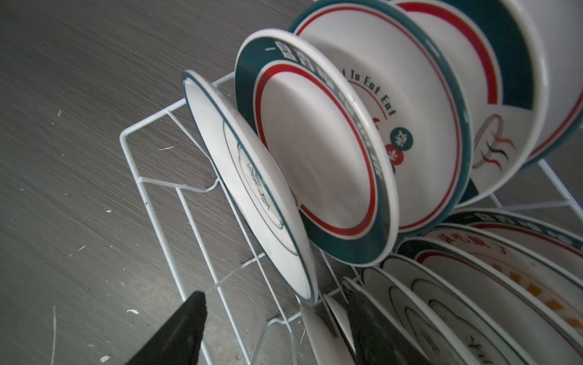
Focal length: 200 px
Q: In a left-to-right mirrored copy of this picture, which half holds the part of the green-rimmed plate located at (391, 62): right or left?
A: left
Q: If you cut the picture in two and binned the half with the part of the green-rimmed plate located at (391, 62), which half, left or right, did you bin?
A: right
